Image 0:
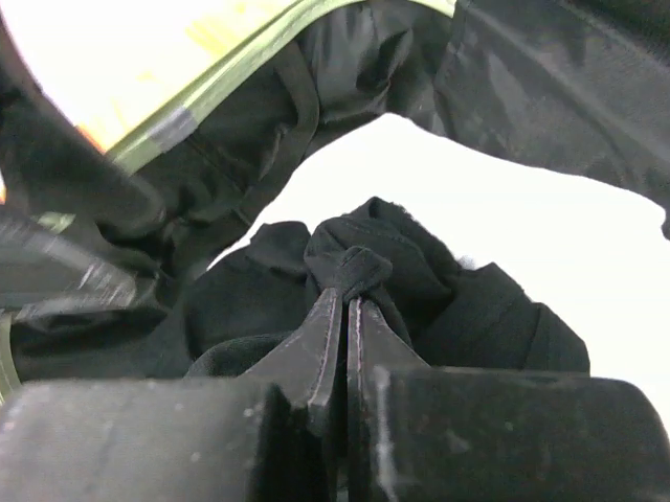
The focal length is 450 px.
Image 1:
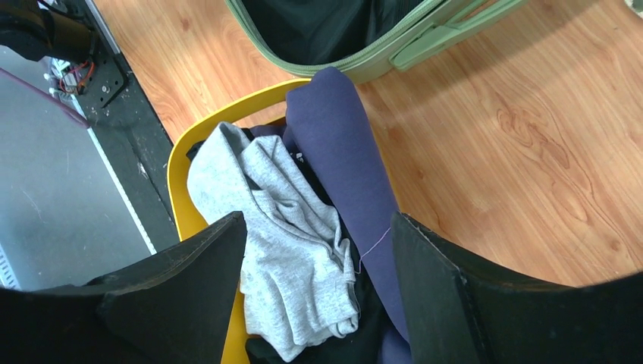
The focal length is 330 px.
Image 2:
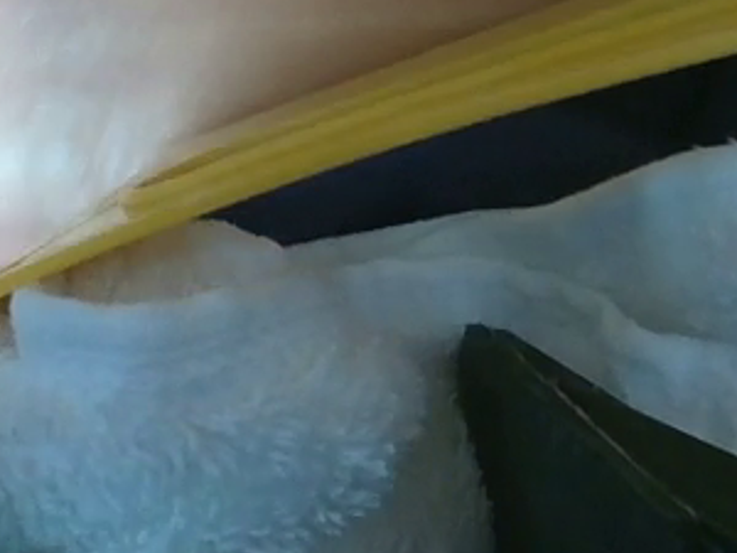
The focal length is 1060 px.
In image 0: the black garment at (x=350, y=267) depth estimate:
14.1 centimeters
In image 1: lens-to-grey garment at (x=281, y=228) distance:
22.6 centimeters
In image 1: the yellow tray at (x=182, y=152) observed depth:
32.2 centimeters
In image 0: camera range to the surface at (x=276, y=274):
25.7 centimeters
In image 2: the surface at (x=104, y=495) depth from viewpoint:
11.9 centimeters
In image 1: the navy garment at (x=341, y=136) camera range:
21.2 centimeters
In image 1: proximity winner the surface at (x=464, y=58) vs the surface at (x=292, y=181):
the surface at (x=292, y=181)
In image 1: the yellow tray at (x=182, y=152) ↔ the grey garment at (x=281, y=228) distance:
15.8 centimeters
